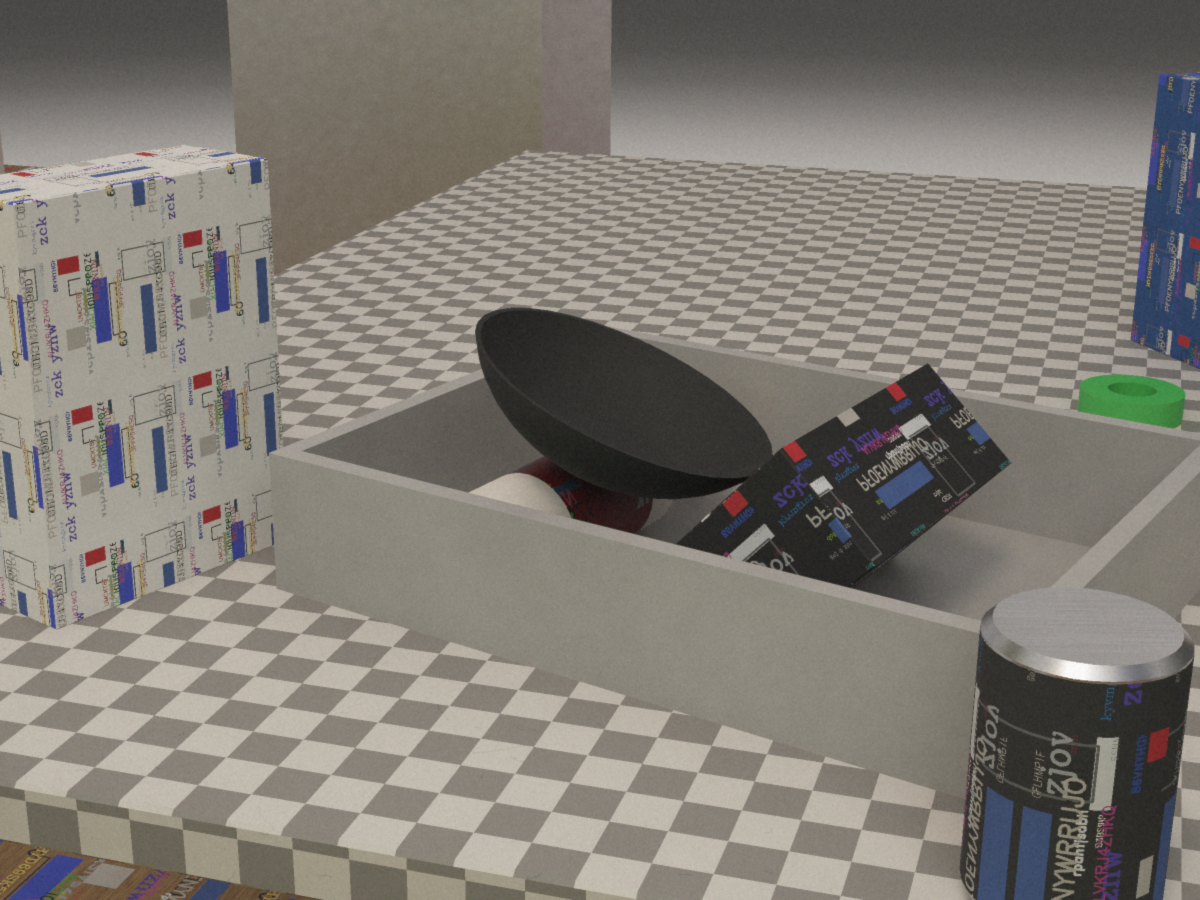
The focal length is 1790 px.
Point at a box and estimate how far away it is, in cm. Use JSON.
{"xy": [134, 376], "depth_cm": 88.9}
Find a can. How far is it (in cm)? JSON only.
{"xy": [1074, 747], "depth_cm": 61.4}
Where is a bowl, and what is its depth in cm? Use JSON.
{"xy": [616, 406], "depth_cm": 98.6}
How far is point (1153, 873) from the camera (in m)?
0.64
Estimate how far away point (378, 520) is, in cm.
87.9
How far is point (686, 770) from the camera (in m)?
0.76
